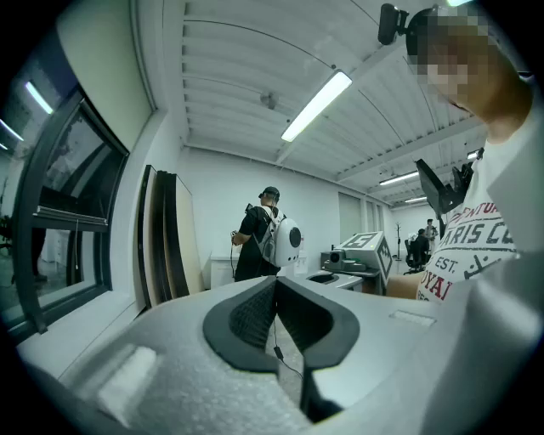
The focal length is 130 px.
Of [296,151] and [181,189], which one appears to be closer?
[181,189]

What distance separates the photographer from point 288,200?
281.4cm

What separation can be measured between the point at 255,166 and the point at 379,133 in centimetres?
245.3

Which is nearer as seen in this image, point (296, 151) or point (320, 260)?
point (296, 151)

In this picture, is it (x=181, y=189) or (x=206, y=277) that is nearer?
(x=181, y=189)

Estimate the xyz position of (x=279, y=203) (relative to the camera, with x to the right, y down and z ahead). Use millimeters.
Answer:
(127, -261, 2714)

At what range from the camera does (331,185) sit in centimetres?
347.0

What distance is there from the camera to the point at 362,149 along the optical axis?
2.15 m

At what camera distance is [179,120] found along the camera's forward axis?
1.39 meters

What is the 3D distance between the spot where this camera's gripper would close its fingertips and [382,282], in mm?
154

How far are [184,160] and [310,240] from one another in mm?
3120

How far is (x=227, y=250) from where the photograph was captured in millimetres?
2166

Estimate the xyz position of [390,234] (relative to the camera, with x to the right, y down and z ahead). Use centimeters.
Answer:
(516.9, 85.3, 445.0)

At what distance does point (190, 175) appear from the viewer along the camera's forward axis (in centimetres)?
207.5

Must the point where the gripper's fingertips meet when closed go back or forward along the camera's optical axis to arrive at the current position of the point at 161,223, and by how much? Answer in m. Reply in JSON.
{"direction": "forward", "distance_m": 0.977}

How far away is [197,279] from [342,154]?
3.52 m

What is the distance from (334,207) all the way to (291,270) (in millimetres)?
2198

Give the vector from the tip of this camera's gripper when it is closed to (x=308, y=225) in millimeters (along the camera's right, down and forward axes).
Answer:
(834, 182, 2841)

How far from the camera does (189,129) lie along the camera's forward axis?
5.866 ft

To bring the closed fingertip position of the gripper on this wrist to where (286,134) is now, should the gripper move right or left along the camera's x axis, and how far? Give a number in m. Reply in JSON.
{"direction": "right", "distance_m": 0.165}

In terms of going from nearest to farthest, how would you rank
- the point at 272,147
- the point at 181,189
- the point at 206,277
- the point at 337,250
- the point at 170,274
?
the point at 337,250
the point at 170,274
the point at 181,189
the point at 206,277
the point at 272,147

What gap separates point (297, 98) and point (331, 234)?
9.996 ft

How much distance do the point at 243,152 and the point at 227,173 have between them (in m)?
0.54

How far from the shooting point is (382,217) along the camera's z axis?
437.6 cm

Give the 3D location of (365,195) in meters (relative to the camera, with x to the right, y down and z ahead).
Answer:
(3.500, -0.758, 4.250)

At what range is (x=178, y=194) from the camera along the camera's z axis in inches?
49.39

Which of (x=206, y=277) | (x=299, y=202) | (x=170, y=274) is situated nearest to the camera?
(x=170, y=274)
